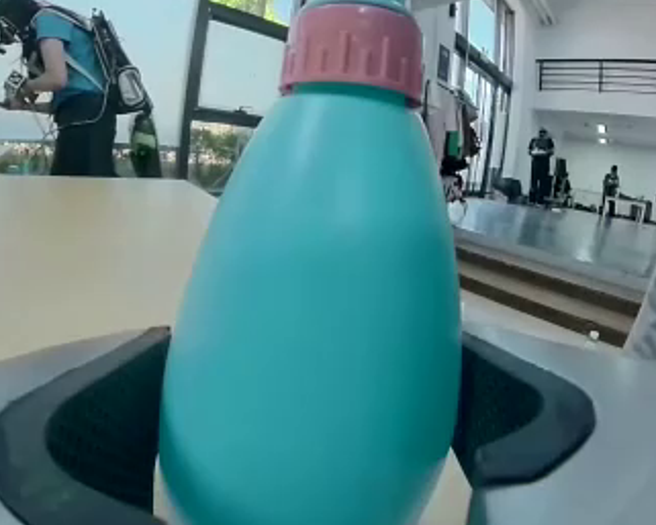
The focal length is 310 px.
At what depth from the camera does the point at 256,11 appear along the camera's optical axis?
6.496 ft

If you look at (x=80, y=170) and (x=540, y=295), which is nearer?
(x=80, y=170)

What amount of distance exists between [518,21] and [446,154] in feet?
18.204

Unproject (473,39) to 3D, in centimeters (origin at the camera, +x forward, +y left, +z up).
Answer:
(424.3, -269.5, 373.4)

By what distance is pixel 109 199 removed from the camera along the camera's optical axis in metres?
0.483

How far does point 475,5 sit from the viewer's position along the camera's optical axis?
401.3 cm

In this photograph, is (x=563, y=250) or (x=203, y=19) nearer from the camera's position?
(x=203, y=19)

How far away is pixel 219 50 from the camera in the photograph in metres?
1.952

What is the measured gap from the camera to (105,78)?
35.43 inches

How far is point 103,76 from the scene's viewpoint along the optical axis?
892 mm

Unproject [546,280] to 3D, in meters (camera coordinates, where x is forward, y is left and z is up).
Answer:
(2.228, -1.702, -0.220)

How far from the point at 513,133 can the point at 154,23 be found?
735.6cm

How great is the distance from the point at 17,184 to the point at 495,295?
8.711 feet

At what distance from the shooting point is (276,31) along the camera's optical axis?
84.36 inches

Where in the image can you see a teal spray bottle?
(321, 329)

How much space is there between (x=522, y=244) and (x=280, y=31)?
306.5 cm

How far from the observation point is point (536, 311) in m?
2.066

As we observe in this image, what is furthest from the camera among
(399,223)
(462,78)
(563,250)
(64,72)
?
(462,78)
